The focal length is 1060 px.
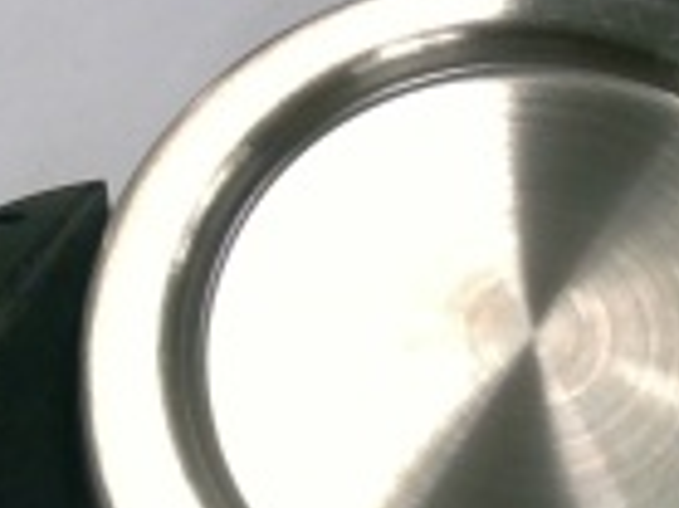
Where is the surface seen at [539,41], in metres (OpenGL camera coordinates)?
(0.018, 0.019, -0.095)

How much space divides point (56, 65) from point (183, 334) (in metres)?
0.236

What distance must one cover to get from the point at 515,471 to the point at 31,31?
0.266 meters

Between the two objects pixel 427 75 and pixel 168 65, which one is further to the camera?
pixel 168 65

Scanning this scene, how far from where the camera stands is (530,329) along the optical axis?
0.084m

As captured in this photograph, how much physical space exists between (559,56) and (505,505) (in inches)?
1.59

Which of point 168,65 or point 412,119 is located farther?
point 168,65

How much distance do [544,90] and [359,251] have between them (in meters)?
0.022

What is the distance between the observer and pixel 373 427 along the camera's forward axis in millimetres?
82

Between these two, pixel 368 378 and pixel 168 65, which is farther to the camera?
pixel 168 65

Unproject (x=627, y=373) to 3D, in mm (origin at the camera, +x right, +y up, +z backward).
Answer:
(23, -9, -82)

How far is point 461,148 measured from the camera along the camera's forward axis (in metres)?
0.092

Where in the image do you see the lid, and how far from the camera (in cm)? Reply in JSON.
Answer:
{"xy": [530, 378], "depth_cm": 8.3}

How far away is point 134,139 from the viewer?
0.290m

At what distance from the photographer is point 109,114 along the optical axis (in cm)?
29.6

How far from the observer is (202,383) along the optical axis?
8.5 cm

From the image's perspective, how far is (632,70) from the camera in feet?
0.305

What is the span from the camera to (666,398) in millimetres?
81
